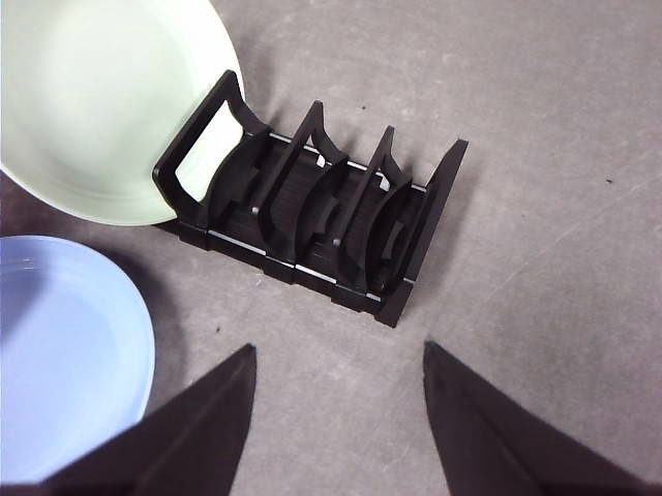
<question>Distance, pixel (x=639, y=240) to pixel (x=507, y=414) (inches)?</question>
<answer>roughly 14.5 inches</answer>
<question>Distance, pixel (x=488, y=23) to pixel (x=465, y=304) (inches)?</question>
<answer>roughly 12.7 inches</answer>
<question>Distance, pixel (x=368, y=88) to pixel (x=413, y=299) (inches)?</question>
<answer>roughly 8.5 inches</answer>
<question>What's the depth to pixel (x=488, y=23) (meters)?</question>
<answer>It's 0.496 meters away.</answer>
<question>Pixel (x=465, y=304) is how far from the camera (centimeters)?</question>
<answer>Roughly 35.0 centimeters from the viewpoint.</answer>
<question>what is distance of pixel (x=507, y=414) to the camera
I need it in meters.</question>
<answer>Pixel (x=507, y=414) sits about 0.084 meters away.</answer>
